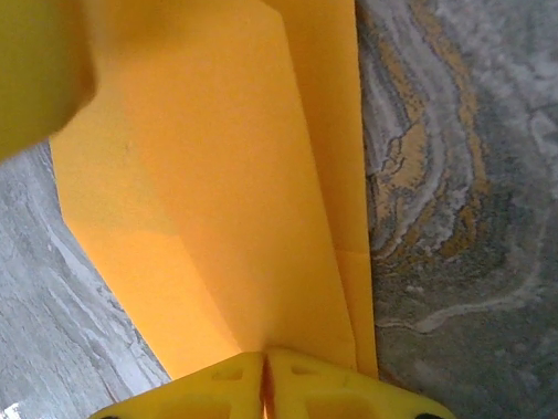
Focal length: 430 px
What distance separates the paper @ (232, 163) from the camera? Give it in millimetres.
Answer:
80 millimetres
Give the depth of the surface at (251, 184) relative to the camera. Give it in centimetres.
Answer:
7.9 centimetres
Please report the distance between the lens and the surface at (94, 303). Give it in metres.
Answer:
0.134 metres
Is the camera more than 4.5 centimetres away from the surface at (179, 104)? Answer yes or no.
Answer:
yes
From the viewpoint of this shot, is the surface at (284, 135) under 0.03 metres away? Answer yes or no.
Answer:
no
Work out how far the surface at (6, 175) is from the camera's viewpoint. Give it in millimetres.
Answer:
146 millimetres
